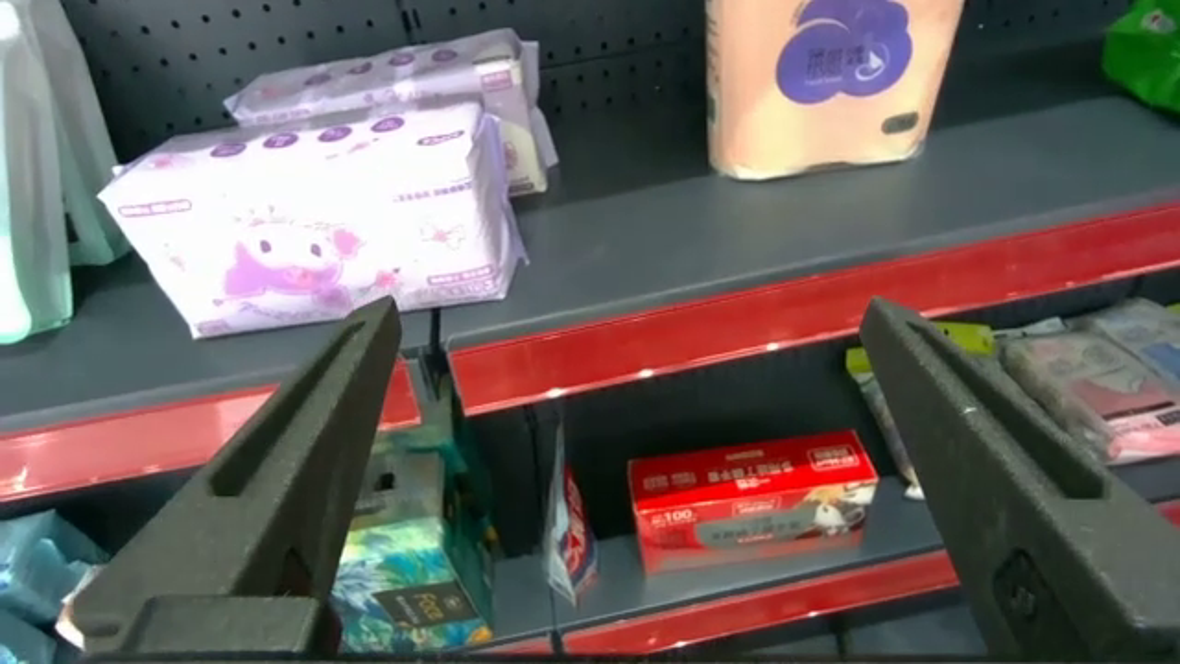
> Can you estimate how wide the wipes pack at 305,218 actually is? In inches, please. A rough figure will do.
5 inches
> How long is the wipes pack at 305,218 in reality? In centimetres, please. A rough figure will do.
23 centimetres
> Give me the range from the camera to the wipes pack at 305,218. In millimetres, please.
348 millimetres
